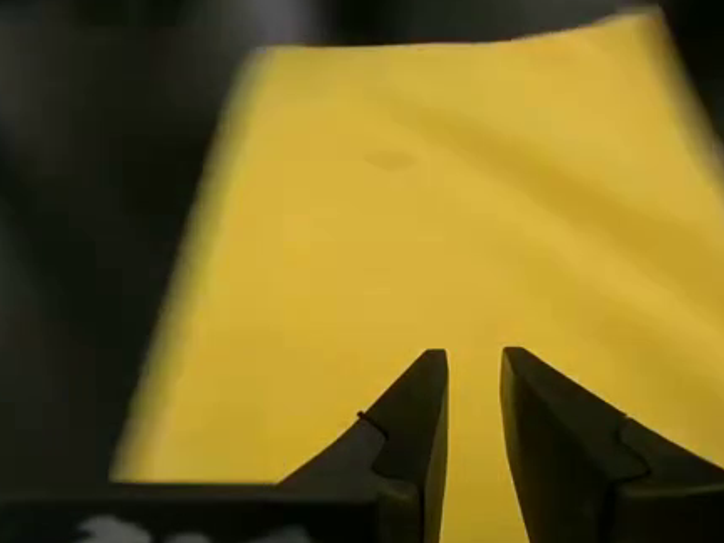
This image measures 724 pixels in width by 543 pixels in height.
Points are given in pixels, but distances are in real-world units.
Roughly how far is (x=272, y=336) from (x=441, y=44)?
0.639 feet

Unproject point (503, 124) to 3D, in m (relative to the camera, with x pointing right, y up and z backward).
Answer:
(0.064, 0.066, -0.240)

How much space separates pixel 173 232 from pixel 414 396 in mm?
167

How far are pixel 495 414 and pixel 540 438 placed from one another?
78 mm

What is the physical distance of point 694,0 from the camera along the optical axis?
0.964 ft

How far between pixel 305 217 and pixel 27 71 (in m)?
0.22

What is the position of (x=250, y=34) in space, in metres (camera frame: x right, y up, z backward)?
(-0.064, 0.138, -0.327)

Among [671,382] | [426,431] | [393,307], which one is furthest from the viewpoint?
[393,307]

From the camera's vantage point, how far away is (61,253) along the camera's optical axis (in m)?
0.22

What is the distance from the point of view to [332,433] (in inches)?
6.11

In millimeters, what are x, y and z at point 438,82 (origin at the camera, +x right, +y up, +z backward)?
(38, 93, -268)

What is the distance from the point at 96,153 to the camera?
26.6 centimetres

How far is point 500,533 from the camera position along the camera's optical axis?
132mm

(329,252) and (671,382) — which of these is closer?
(671,382)

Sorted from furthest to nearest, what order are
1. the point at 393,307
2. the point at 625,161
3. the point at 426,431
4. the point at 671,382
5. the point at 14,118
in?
1. the point at 14,118
2. the point at 625,161
3. the point at 393,307
4. the point at 671,382
5. the point at 426,431

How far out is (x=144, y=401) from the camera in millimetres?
174

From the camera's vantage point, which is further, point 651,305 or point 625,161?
point 625,161

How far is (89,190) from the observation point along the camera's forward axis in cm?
24.8

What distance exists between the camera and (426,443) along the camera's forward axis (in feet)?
0.22

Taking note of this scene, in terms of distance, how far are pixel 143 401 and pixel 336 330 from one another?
0.205 feet

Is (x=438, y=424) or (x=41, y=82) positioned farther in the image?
(x=41, y=82)

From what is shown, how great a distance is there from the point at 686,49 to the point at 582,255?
159mm

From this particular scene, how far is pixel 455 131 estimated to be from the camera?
242mm
